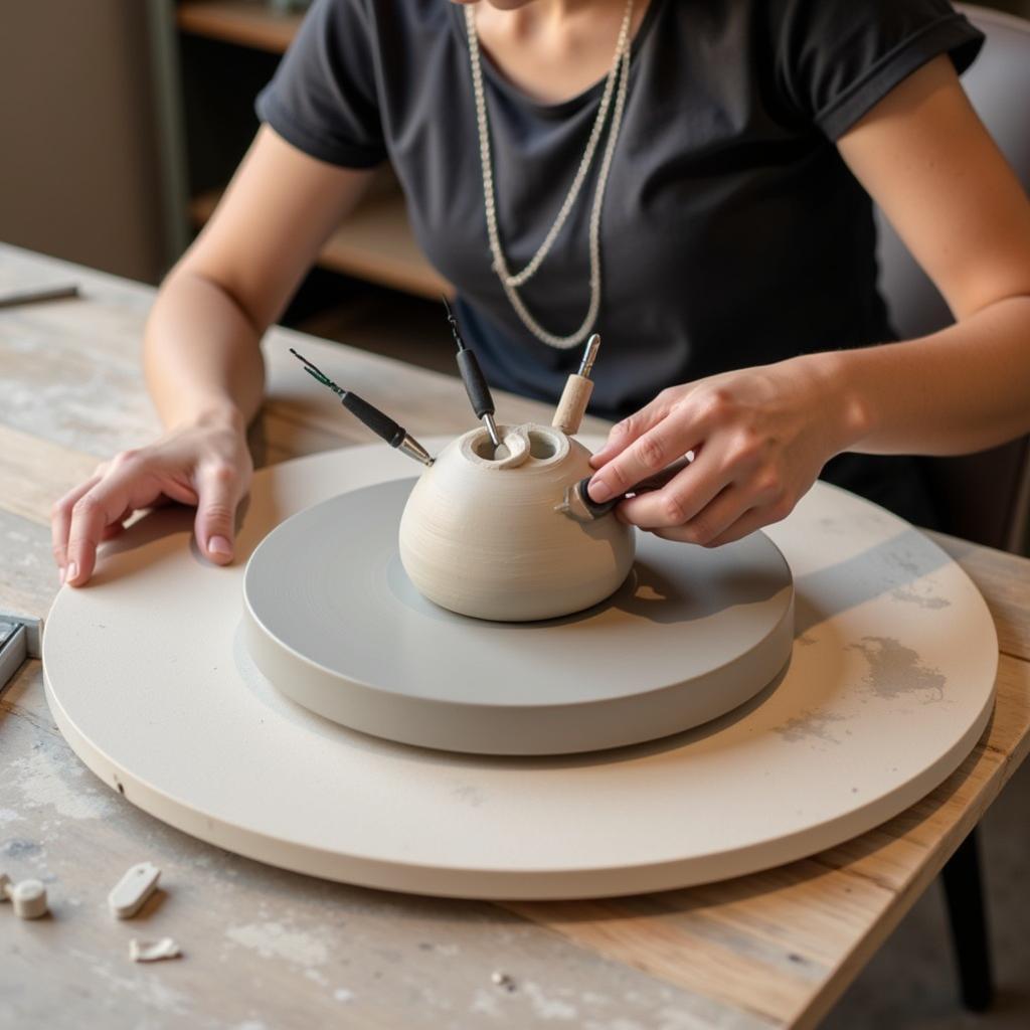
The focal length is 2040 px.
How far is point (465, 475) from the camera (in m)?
1.38
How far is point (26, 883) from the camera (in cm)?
124.7
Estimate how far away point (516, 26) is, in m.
1.92
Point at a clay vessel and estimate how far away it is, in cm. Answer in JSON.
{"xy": [511, 530], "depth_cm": 136.3}
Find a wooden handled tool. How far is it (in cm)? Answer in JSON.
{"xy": [576, 392], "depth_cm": 144.1}
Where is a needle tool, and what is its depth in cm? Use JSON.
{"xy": [474, 380], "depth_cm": 147.4}
